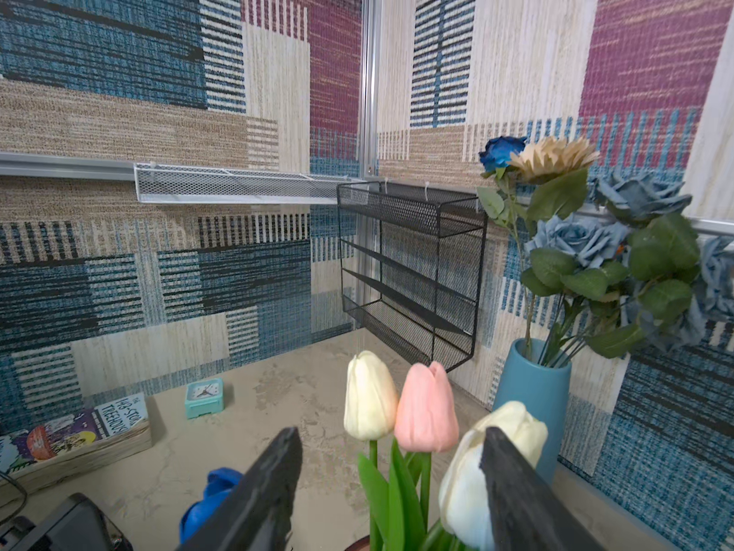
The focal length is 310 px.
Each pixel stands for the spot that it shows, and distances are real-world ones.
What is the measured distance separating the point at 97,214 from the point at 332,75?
54.1cm

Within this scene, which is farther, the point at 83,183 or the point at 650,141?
the point at 83,183

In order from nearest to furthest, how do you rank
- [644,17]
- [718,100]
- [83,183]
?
[718,100] → [644,17] → [83,183]

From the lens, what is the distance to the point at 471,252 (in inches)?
24.23

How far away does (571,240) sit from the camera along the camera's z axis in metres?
0.317

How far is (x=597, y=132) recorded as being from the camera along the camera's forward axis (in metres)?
0.402

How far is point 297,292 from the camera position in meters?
0.837

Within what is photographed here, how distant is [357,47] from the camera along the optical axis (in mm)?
750

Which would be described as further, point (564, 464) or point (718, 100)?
point (564, 464)

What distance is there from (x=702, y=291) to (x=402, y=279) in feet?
1.911

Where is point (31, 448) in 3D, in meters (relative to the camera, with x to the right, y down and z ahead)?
(-0.481, 0.234, 0.490)

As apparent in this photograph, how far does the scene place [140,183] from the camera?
0.539 meters

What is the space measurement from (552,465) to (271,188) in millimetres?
673

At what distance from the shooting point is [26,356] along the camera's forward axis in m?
0.582

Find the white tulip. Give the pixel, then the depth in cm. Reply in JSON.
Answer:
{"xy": [460, 481], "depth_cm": 13.2}

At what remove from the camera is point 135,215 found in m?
0.608

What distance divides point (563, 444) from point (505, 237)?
13.73 inches

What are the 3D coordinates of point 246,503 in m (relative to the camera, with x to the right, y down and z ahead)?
(-0.025, 0.045, 0.068)
